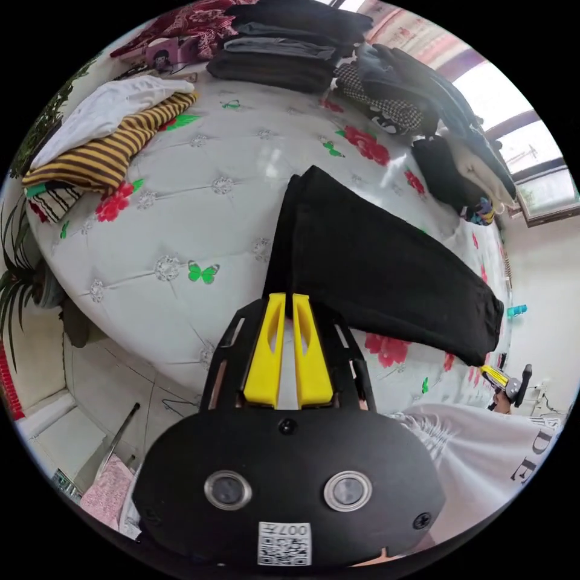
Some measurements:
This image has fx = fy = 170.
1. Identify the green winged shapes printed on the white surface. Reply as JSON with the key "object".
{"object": "butterflies"}
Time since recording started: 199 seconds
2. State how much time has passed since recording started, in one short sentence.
199 seconds have passed since recording started.
3. Is the separation between the spot at pixel (377,376) and the camera under 36 centimeters? True or false?
true
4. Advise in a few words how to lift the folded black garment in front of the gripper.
Pinch all layers, lift gently
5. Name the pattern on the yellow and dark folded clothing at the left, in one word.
Stripes
